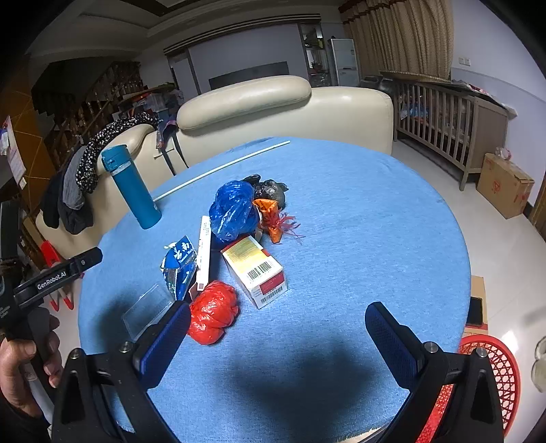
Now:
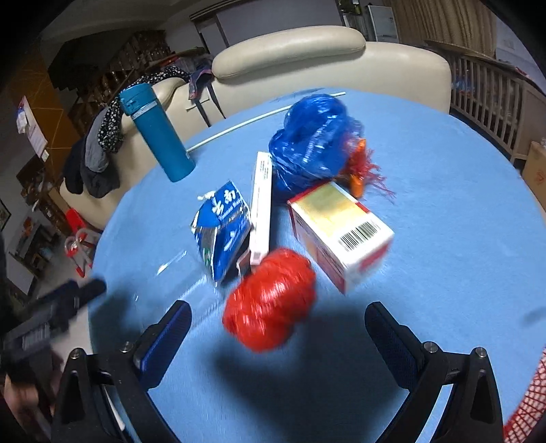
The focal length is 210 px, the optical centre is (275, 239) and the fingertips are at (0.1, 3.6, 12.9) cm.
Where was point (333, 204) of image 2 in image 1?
[247, 252]
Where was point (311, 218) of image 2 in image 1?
[232, 261]
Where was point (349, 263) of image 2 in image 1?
[253, 289]
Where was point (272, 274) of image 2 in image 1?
[208, 297]
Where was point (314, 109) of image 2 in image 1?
[227, 196]
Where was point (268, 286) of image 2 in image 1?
[206, 304]
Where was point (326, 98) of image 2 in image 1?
[235, 186]
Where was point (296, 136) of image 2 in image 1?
[221, 210]
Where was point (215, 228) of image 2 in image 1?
[176, 268]
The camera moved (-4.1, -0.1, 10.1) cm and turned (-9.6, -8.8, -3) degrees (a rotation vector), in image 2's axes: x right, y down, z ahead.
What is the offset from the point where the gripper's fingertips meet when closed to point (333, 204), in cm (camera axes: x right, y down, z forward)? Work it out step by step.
In image 1: (247, 252)
Lens distortion: small
Corrected for the turn = (247, 252) rotated by (9.6, 8.8, 3) degrees = (280, 216)
Shift in x = 280 - 333 = -53 px
Pixels from centre = 280 - 275 = 5 px
Depth = (focal length * move right - pixels from centre * move ahead) / shift = (210 * (-4.1) - 5 * 10.1) / (-53) = (-861 - 50.5) / (-53) = -911.5 / (-53) = 17.2 cm
Right of the camera ~ 4.9 cm
Down from the camera ~ -3.0 cm
From the fingertips = (right, down, depth) - fingertips = (4.9, -3.0, 17.2) - (0.1, 3.6, 12.9) = (4.8, -6.6, 4.3) cm
Between the fingers? no
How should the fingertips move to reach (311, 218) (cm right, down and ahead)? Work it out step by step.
In image 1: (232, 261)
Lens distortion: small
Corrected for the turn = (232, 261) rotated by (9.6, 8.8, 3) degrees = (265, 224)
Shift in x = 265 - 311 = -46 px
Pixels from centre = 265 - 275 = -10 px
Depth = (focal length * move right - pixels from centre * move ahead) / shift = (210 * (-4.1) - (-10) * 10.1) / (-46) = (-861 - (-101)) / (-46) = -760 / (-46) = 16.5 cm
Right of the camera = (x - centre x) * depth / focal length = (311 - 275) * 16.5 / 210 = 2.8 cm
Down from the camera = (y - centre y) * depth / focal length = (218 - 239) * 16.5 / 210 = -1.6 cm
From the fingertips = (right, down, depth) - fingertips = (2.8, -1.6, 16.5) - (0.1, 3.6, 12.9) = (2.7, -5.2, 3.6) cm
Between the fingers? no
